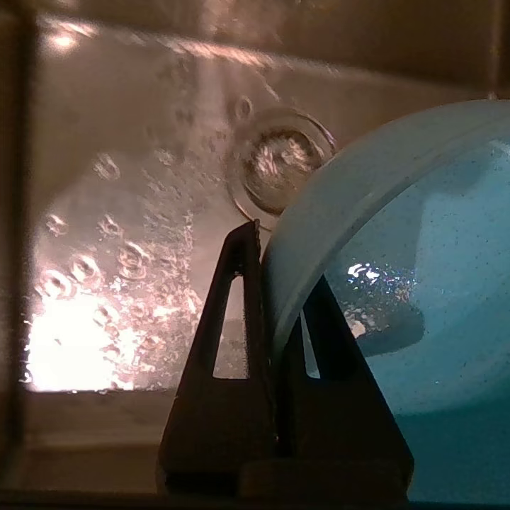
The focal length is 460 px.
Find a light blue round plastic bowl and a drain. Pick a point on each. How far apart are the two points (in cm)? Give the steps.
Light blue round plastic bowl: pixel (479, 224), depth: about 14.0 cm
Drain: pixel (283, 144), depth: about 41.5 cm
Offset across the image: about 9.8 cm
Depth offset = 41.5 - 14.0 = 27.5 cm
Total distance = sqrt(offset across the image^2 + depth offset^2) = sqrt(9.8^2 + 27.5^2) = 29.2 cm
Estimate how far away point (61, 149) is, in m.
0.360
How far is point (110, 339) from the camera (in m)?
0.399
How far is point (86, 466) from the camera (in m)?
0.397
